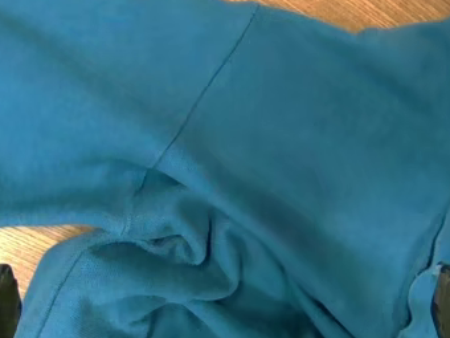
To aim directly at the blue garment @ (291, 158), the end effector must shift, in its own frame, down.
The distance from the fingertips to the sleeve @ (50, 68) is 183 mm.
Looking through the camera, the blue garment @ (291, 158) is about 270 mm away.
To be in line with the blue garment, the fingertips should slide 39 mm to the right.
